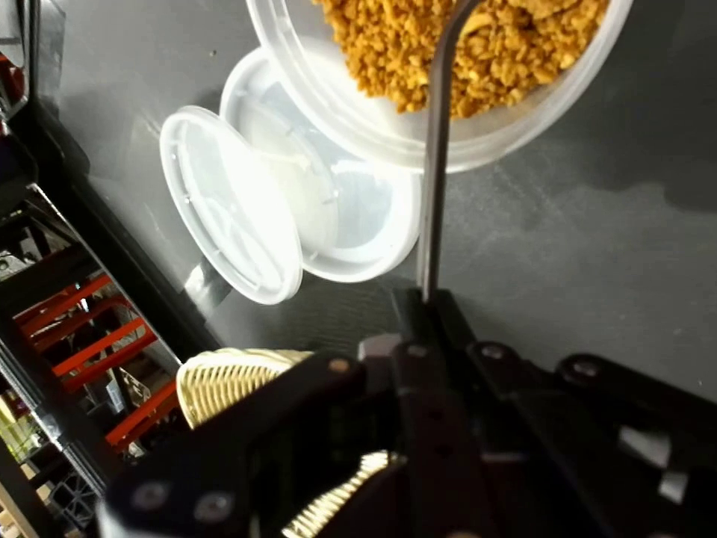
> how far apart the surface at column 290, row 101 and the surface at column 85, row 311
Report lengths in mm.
Roughly 2545 mm.
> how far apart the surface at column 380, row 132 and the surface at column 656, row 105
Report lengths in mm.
Roughly 84 mm.
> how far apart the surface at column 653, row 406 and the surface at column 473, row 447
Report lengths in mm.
Roughly 43 mm.
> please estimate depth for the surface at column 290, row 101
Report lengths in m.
Roughly 0.252 m.
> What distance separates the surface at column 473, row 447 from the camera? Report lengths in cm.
About 9.0 cm.
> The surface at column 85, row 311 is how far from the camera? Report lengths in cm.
That's 246.2 cm.
